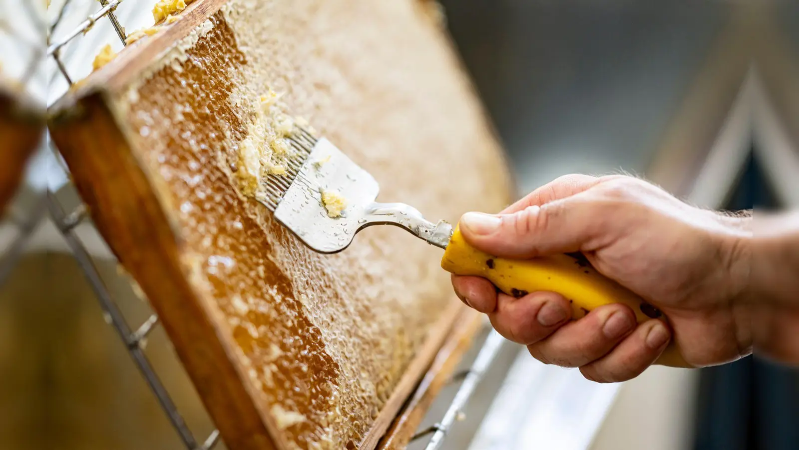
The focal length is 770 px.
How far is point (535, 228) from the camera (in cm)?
32.6
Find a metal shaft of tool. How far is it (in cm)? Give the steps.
Location: (409, 222)
Endpoints: (367, 208), (451, 236)
Span in the image = √((451 - 367)² + (236 - 208)²) = 89 px
True span ≈ 4.0 cm
Distance from the camera = focal length × true span / span in the image = 770 × 4.0 / 89 = 34.6 cm
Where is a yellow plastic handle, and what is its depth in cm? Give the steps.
Location: (554, 279)
Endpoints: (448, 246), (690, 366)
Span in the image = √((690 - 448)² + (366 - 246)²) = 270 px
True span ≈ 11.8 cm
Distance from the camera = focal length × true span / span in the image = 770 × 11.8 / 270 = 33.7 cm
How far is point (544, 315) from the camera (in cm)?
33.5
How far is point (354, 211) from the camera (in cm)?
35.1
